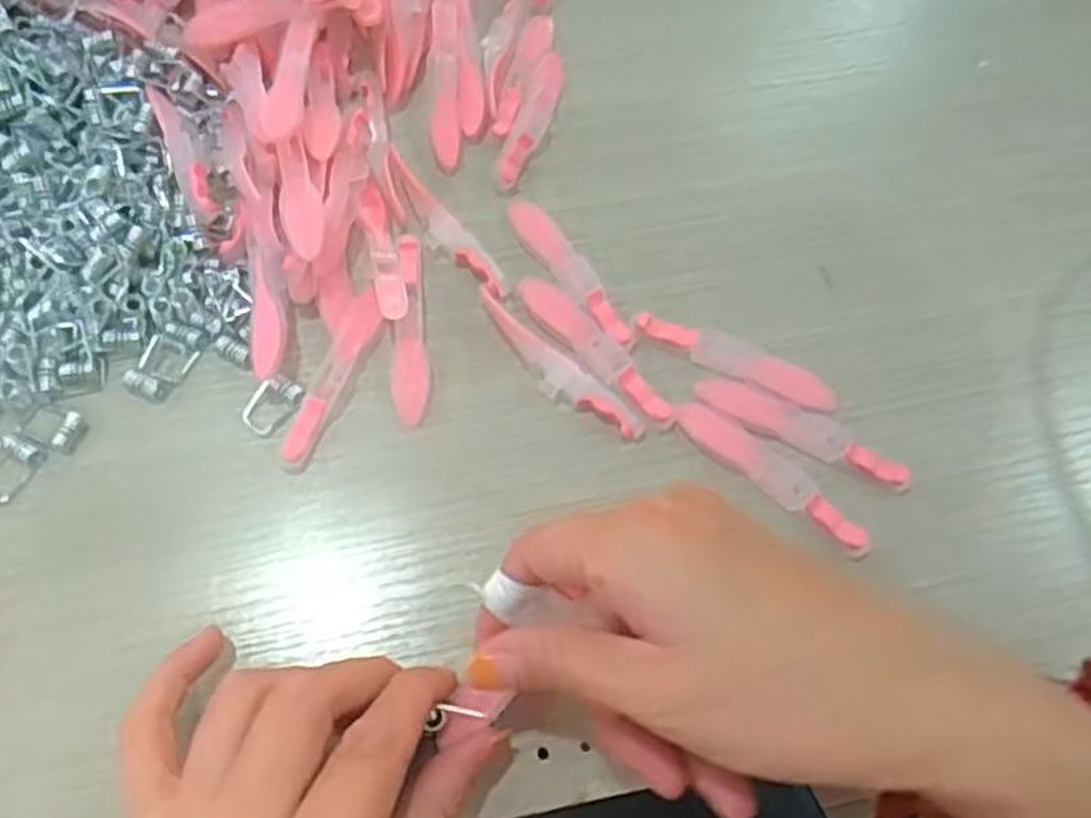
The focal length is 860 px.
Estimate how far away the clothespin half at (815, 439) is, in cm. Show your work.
Endpoints: (693, 385), (911, 478)
Real size ≈ 8.6 cm
Size in the image = sqrt((911 - 693)^2 + (478 - 385)^2) = 237 px
Depth = focal length * real size / size in the image = 860 * 8.6 / 237 = 31.2 cm
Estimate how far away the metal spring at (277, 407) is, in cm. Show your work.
Endpoints: (291, 379), (253, 434)
Real size ≈ 2.4 cm
Size in the image = sqrt((291 - 253)^2 + (434 - 379)^2) = 67 px
Depth = focal length * real size / size in the image = 860 * 2.4 / 67 = 30.8 cm
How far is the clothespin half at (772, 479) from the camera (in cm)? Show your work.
Endpoints: (676, 406), (870, 542)
Real size ≈ 8.4 cm
Size in the image = sqrt((870 - 676)^2 + (542 - 406)^2) = 237 px
Depth = focal length * real size / size in the image = 860 * 8.4 / 237 = 30.5 cm
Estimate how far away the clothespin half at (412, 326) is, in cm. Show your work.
Endpoints: (410, 235), (410, 426)
Real size ≈ 7.2 cm
Size in the image = 426 - 235 = 191 px
Depth = focal length * real size / size in the image = 860 * 7.2 / 191 = 32.4 cm
